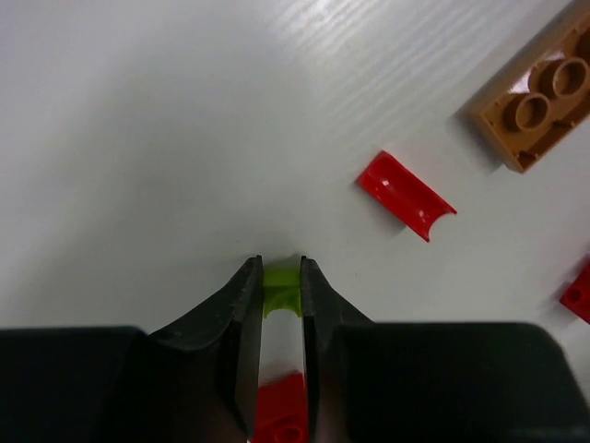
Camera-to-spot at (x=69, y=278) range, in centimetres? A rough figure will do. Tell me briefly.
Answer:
Roughly 14cm.
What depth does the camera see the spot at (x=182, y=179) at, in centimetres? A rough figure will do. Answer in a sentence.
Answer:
The spot at (x=182, y=179) sits about 14cm away.
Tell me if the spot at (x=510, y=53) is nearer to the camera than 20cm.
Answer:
yes
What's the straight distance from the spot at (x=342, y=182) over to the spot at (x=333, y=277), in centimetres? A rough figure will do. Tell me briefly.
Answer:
Straight line: 4cm.
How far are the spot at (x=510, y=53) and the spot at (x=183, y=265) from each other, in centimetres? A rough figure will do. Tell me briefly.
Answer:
Roughly 15cm in a straight line.
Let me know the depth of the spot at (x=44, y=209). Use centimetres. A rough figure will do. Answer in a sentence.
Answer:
It's 13cm away.
